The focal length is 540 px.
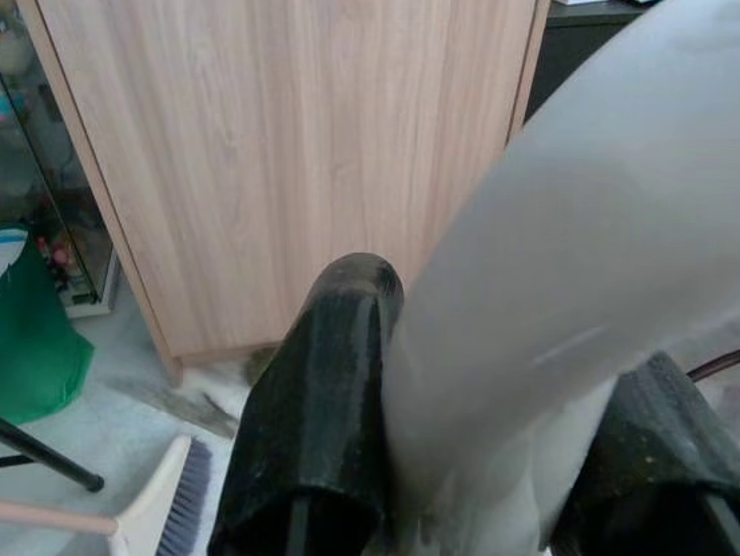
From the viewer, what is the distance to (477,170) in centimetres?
77.2

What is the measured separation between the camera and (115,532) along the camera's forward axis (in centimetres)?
61.3

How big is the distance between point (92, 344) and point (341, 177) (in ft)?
2.01

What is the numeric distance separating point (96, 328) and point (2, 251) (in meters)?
0.24

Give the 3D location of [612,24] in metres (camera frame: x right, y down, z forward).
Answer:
(0.380, -0.397, 0.841)

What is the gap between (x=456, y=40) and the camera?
62.9cm

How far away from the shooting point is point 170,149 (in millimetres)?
635

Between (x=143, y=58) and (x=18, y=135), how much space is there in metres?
0.39

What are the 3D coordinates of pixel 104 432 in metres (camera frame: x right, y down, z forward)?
(-0.431, 0.251, 0.882)

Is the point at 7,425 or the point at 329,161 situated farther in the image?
the point at 329,161

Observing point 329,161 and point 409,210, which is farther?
point 409,210

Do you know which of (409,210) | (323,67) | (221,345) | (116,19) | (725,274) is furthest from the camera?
(221,345)

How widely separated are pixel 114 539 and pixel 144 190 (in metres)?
0.41

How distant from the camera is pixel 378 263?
10.1 centimetres

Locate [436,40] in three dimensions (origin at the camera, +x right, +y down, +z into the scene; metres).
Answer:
(0.078, -0.277, 0.623)

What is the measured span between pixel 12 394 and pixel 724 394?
1.18 metres

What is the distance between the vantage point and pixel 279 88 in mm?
616

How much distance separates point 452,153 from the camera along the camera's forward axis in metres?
0.74

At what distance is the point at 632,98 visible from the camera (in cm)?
6.1

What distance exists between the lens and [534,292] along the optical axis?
6.5cm

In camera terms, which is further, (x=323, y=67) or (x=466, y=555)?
(x=323, y=67)

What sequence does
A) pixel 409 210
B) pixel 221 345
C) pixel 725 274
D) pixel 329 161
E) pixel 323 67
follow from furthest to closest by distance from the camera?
pixel 221 345 → pixel 409 210 → pixel 329 161 → pixel 323 67 → pixel 725 274

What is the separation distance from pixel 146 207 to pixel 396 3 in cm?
39.2
